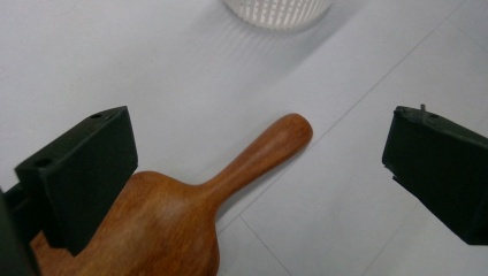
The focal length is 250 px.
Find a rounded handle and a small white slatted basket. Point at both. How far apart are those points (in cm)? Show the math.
Rounded handle: pixel (286, 138), depth ≈ 18.7 cm
Small white slatted basket: pixel (269, 14), depth ≈ 21.5 cm
Gap in the image plane ≈ 10.8 cm
Depth gap = 21.5 − 18.7 = 2.8 cm
Straight-line distance = √(gap in the image plane² + depth gap²) = √(10.8² + 2.8²) = 11.2 cm
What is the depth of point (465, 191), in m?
0.06
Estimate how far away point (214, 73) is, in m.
0.22
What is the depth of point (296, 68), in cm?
22.8
